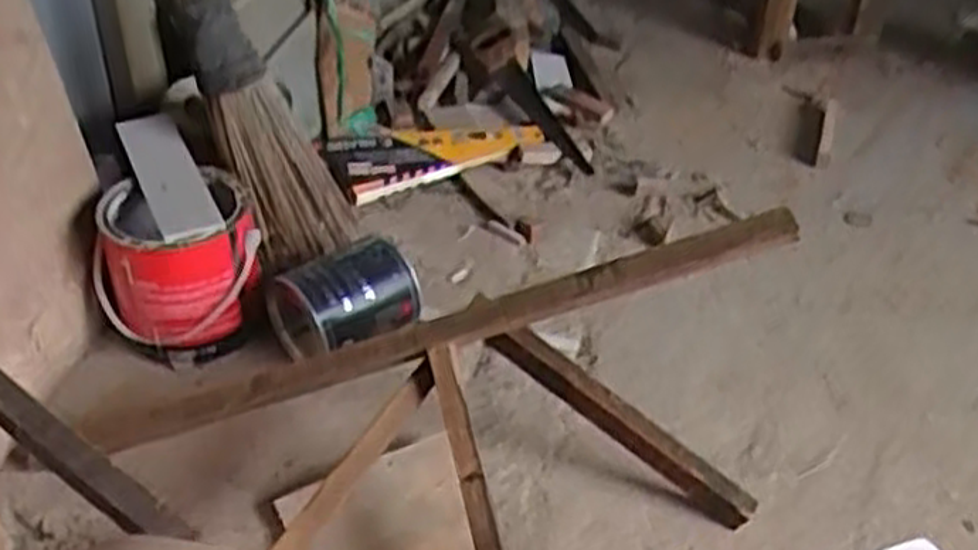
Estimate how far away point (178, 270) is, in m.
1.031
